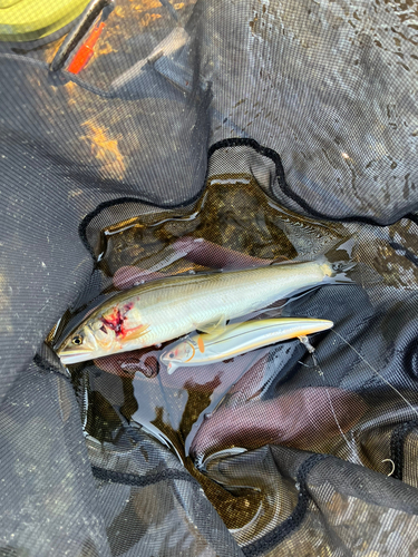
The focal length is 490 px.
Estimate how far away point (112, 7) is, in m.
0.351
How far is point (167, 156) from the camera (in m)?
0.417
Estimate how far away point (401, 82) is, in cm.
39.6
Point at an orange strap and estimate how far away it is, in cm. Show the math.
Pixel: (86, 50)
Opposite edges: (71, 72), (104, 21)
Size in pixels = sqrt((104 - 71)^2 + (72 - 21)^2) = 61 px
Real size ≈ 4.3 cm
Depth = focal length * real size / size in pixels = 490 * 4.3 / 61 = 34.5 cm
